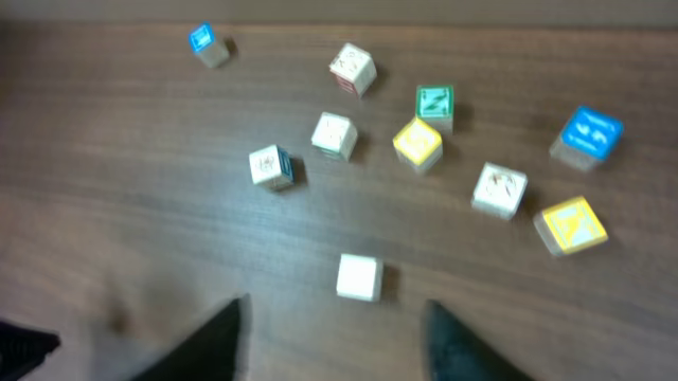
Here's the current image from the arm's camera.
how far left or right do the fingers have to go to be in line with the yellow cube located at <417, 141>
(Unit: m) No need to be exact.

right: 0.07

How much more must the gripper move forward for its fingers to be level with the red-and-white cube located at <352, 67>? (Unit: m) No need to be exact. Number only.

0.27

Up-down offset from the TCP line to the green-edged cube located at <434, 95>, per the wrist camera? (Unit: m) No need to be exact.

up: 0.02

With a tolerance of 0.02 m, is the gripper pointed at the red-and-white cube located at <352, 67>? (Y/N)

N

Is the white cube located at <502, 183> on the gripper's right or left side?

right

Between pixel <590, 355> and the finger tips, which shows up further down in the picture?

pixel <590, 355>

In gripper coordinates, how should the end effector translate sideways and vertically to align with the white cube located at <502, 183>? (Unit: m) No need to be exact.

right: 0.12, then down: 0.03

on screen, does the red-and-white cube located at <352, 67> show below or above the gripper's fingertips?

above

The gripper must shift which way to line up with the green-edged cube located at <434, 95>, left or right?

right

